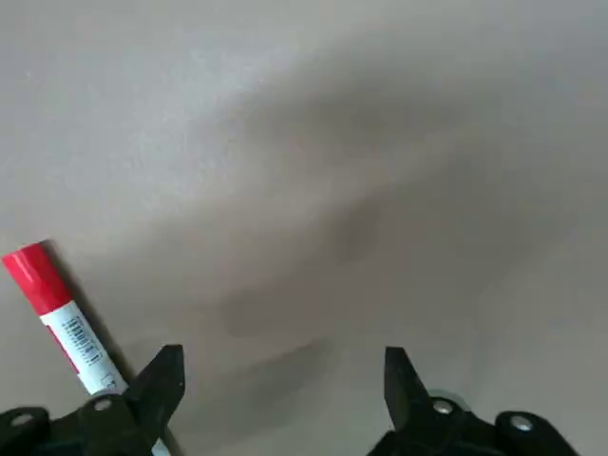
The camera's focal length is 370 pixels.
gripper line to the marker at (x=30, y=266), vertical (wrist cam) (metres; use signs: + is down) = -0.04
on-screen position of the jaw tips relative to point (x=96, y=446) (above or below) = above
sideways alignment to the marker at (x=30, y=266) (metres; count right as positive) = -0.11
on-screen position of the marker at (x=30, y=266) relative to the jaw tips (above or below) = above
